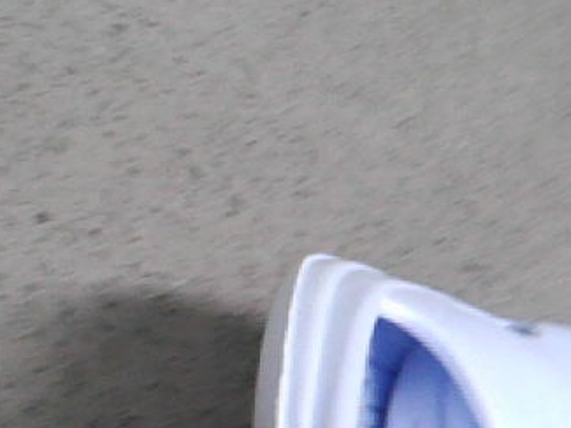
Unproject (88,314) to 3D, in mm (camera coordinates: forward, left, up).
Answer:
(226, 51, -26)

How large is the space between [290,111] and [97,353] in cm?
12.8

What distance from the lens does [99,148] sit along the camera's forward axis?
25.4 cm

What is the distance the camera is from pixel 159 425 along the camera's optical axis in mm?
223

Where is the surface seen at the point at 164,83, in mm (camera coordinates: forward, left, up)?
(282, 39, 42)

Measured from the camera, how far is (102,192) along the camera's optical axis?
24.7 cm

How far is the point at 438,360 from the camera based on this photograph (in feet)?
0.522

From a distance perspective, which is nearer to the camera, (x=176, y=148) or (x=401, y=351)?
(x=401, y=351)

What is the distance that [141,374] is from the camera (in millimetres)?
227

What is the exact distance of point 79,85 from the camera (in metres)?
0.261

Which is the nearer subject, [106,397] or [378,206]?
[106,397]

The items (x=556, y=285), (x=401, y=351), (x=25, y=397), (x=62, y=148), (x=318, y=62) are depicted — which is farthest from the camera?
(x=556, y=285)

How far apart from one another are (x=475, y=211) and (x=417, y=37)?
88 mm

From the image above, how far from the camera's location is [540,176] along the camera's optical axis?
401mm

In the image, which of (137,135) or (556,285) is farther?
(556,285)

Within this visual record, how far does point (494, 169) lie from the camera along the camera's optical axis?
0.380 m

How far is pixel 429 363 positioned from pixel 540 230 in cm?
23.6

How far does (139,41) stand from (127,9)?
12 millimetres

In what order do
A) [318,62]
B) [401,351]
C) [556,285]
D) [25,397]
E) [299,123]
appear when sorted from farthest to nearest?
[556,285] > [318,62] > [299,123] > [25,397] > [401,351]

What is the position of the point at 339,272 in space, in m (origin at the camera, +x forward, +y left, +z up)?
(0.152, -0.010, -0.010)

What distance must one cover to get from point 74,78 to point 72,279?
67mm

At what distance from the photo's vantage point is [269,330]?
0.139 meters

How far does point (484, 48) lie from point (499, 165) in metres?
0.073
